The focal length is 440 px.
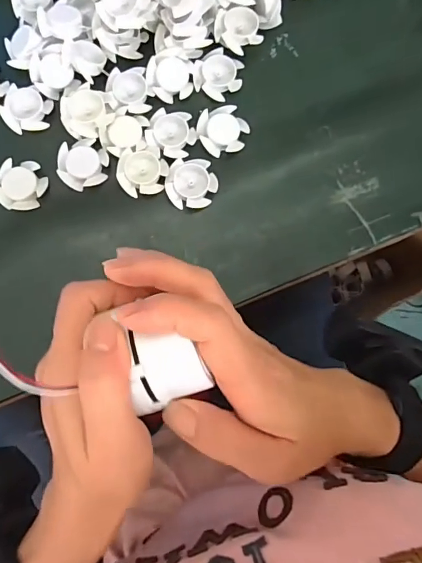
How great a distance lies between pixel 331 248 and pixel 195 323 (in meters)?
0.203

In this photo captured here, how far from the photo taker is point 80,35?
13.22 inches

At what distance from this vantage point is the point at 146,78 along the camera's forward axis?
0.344 metres

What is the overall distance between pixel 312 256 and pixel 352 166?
3.26 inches

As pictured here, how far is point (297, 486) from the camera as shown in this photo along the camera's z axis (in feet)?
0.834

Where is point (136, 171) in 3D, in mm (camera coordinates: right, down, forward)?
(-62, -92, 343)

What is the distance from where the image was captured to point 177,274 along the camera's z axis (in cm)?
21.3

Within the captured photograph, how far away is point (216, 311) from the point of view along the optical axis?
0.644 ft

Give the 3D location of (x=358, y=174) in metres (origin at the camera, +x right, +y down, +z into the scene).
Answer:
(0.117, -0.091, 0.367)

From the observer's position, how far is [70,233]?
339mm

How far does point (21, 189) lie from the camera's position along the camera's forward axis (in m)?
0.326

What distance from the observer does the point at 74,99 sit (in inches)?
12.92

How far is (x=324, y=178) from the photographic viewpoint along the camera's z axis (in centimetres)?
36.4

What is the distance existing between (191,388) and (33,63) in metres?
0.287

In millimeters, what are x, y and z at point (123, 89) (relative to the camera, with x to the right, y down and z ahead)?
(-75, -163, 347)

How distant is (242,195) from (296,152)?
2.30 inches

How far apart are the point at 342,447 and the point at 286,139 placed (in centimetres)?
23.6

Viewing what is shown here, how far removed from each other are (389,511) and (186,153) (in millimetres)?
267
